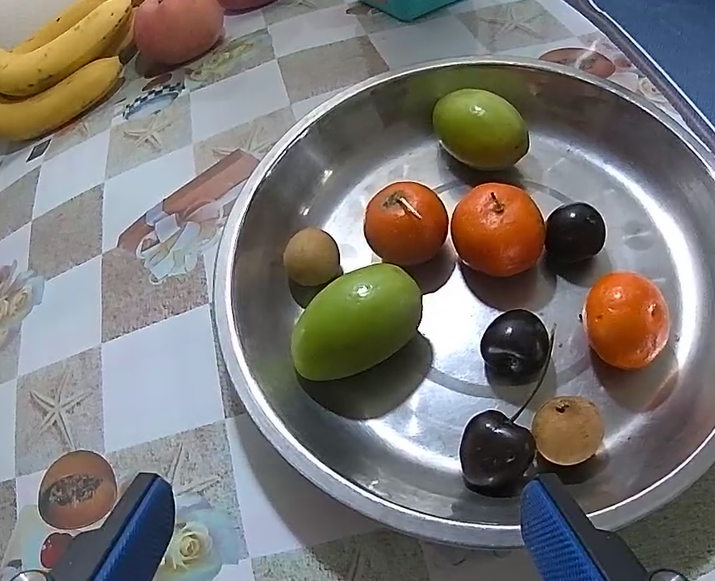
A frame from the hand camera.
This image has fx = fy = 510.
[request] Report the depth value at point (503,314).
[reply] Estimated at 19.4 cm.
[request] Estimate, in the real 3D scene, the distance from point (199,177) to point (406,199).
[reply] 14.3 cm or so.
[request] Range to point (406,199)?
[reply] Looks like 20.5 cm.
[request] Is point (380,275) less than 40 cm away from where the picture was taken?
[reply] yes
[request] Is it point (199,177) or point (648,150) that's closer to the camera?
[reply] Should be point (648,150).
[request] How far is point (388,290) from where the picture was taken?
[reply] 19.0 cm, roughly.
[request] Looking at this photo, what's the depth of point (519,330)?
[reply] Approximately 18.4 cm.
